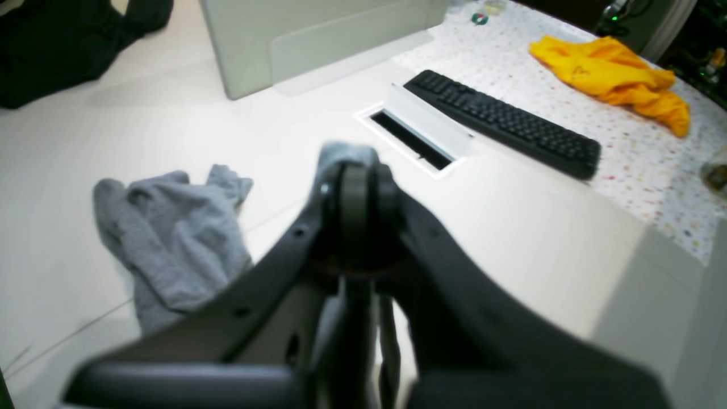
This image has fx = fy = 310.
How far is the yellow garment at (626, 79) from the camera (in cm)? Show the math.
True span ~ 39.9 cm
Edges: (543, 37), (689, 111)
Span in the image = sqrt((689 - 543)**2 + (111 - 37)**2) = 164 px
Depth = focal length * true span / span in the image = 310 * 39.9 / 164 = 75.4 cm
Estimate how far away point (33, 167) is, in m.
0.487
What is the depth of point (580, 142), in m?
0.637
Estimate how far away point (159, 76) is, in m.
0.664
